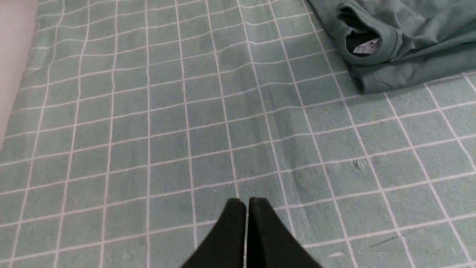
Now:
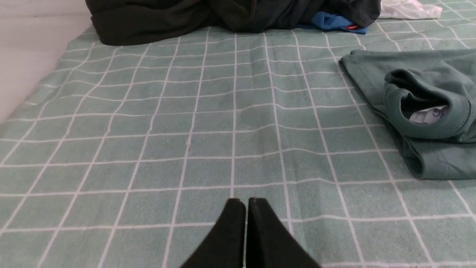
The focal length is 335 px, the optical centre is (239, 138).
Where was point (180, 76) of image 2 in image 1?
[158, 19]
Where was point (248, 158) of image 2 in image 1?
[234, 95]
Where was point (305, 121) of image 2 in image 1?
[275, 53]
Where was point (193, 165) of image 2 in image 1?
[193, 109]
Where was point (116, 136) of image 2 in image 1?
[122, 90]
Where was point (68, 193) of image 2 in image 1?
[103, 145]
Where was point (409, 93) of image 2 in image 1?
[352, 30]
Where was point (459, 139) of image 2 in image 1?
[391, 60]
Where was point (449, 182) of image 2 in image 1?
[384, 94]
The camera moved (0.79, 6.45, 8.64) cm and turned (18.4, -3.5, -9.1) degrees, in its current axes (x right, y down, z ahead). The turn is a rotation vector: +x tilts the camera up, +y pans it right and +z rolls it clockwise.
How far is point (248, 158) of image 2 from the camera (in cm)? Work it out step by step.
Match in image 1: (234, 95)
Lens distortion: small
Without the rotation = (234, 95) rotated by (-18.4, 3.5, 9.1) degrees = (253, 205)
Disparity in y = 205 - 158 = 47 px
Pixels from centre = 205 - 138 = 67 px
Depth = (focal length * move down - pixels from centre * move ahead) / disparity = (335 * 6.45 - 67 * 8.64) / 47 = (2160.75 - 578.88) / 47 = 1581.87 / 47 = 33.7 cm
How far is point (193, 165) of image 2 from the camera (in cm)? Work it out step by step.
Match in image 1: (193, 109)
Lens distortion: small
Without the rotation = (193, 109) rotated by (-18.4, 3.5, 9.1) degrees = (210, 212)
Disparity in y = 212 - 165 = 47 px
Pixels from centre = 212 - 138 = 74 px
Depth = (focal length * move down - pixels from centre * move ahead) / disparity = (335 * 6.45 - 74 * 8.64) / 47 = (2160.75 - 639.36) / 47 = 1521.39 / 47 = 32.4 cm
